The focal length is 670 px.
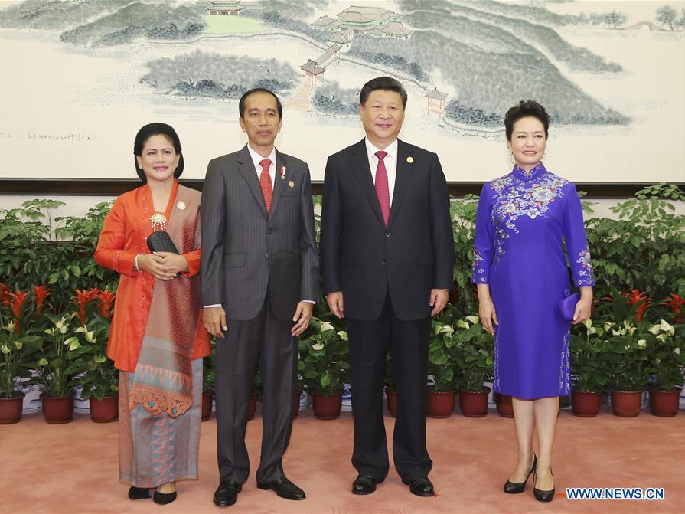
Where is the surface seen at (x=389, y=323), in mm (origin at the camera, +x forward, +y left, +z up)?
(2773, -196, -276)

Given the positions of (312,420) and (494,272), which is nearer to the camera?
(494,272)

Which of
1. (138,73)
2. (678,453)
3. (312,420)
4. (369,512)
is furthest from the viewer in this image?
(138,73)

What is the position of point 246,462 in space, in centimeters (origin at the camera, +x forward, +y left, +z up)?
(272, 39, -83)

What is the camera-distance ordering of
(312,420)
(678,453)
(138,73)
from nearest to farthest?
(678,453) < (312,420) < (138,73)

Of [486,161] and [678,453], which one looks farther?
[486,161]

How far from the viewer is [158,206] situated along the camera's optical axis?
2.67m

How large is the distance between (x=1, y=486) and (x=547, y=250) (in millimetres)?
2449

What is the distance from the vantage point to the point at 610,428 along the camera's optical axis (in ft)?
12.1

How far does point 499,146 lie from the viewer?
489 cm

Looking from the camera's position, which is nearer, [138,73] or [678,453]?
[678,453]

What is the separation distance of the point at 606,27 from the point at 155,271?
403 centimetres

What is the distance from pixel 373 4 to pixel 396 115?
239 centimetres

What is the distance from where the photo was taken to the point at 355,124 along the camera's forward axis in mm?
4797

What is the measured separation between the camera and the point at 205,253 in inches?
101

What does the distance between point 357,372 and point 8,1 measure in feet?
12.0

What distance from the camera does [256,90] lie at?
2.64 meters

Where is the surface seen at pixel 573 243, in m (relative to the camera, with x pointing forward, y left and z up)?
(2.66, -0.92, 0.05)

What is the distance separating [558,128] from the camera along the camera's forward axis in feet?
16.3

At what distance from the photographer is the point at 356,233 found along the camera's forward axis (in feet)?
8.91

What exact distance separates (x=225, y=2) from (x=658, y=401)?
3813 millimetres

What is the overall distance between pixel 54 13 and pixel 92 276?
185cm

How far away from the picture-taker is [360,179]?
2.72 m
